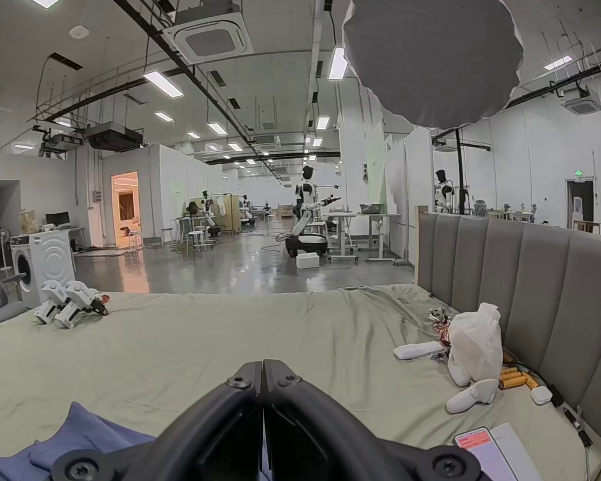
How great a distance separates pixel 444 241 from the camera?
0.94 m

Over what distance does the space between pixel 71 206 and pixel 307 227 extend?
706.0 cm

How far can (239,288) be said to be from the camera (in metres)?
2.97

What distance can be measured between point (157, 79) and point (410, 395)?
527.2 centimetres

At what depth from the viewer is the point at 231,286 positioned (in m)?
3.02

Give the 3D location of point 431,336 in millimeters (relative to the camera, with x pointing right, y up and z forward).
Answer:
(409, -286, 698)

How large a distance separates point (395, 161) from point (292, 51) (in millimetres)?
4462

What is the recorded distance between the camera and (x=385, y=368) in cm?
58.0

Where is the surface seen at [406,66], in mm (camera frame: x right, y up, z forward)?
(507, 789, 958)

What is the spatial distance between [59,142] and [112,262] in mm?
4380

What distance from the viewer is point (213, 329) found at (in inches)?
32.35

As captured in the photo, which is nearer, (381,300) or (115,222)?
(381,300)

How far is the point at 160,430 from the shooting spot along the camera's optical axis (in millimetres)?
353

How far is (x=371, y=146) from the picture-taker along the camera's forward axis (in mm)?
4309

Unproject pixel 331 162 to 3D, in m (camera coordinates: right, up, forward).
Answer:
(0.943, 2.269, 7.383)

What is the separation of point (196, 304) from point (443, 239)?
106.9 cm

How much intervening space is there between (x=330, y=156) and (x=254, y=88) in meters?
3.18

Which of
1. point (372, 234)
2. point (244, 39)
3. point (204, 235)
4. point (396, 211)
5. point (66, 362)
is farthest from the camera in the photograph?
point (204, 235)

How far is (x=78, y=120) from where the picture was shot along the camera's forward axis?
5.15 m

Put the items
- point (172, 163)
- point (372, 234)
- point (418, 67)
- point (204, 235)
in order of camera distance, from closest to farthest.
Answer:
point (418, 67)
point (372, 234)
point (204, 235)
point (172, 163)

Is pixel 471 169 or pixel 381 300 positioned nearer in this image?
pixel 381 300

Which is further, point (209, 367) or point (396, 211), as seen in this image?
point (396, 211)

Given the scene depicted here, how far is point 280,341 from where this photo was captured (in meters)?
0.74
